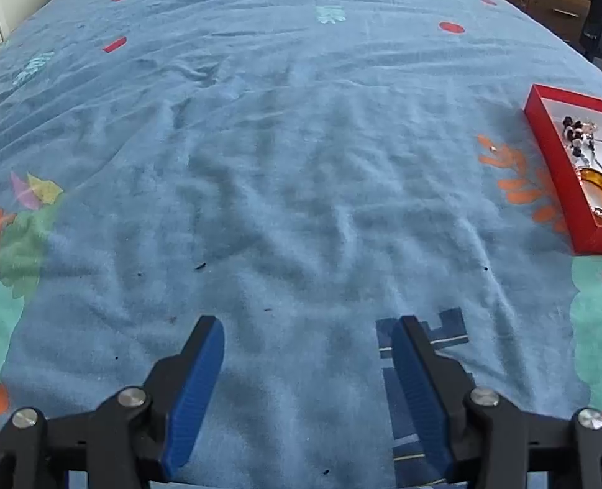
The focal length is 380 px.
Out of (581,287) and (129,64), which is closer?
(581,287)

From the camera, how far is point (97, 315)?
9.46 inches

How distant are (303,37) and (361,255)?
0.359 meters

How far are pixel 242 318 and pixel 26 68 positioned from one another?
0.646 meters

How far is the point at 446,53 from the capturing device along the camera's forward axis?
44.7cm

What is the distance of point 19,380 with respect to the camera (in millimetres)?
204

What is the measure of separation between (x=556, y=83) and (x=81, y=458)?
1.943ft

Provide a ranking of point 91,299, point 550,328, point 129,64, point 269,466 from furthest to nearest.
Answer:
point 129,64
point 91,299
point 550,328
point 269,466

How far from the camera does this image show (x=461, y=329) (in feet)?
0.744

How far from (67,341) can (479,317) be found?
283 mm

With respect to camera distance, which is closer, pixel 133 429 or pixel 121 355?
pixel 133 429

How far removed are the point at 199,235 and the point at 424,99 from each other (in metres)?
0.272

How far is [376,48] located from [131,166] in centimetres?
34.2

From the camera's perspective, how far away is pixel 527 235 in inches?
10.40

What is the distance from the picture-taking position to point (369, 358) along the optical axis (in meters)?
0.220

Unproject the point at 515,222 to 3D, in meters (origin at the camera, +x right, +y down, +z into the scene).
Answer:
(0.172, -0.016, 0.271)

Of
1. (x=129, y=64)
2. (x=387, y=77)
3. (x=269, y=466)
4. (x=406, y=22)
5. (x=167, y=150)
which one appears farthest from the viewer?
(x=406, y=22)

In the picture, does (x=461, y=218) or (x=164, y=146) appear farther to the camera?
(x=164, y=146)

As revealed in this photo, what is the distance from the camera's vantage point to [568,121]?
34.2 centimetres

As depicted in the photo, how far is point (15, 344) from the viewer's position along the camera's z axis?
0.728 ft

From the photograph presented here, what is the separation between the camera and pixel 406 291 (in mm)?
244

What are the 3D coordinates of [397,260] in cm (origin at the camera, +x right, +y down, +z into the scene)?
(6.6, 1.1, 25.8)

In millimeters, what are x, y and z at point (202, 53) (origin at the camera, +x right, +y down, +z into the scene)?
(-130, -248, 443)
